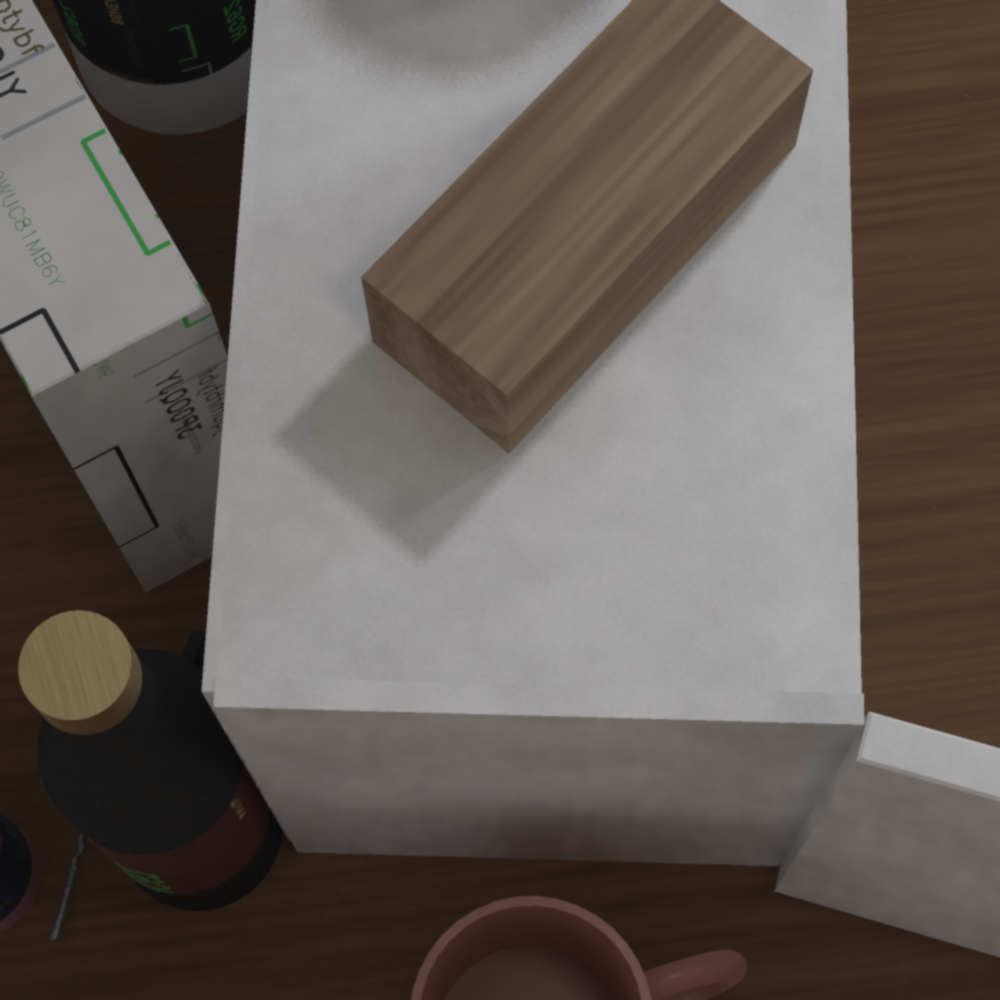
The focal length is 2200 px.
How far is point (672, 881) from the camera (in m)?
0.792
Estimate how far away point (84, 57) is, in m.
0.863
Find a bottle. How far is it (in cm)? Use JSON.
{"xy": [145, 764], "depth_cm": 63.3}
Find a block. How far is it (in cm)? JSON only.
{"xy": [585, 209], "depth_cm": 58.9}
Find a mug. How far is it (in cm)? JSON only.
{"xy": [558, 959], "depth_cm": 78.0}
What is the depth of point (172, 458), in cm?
73.6
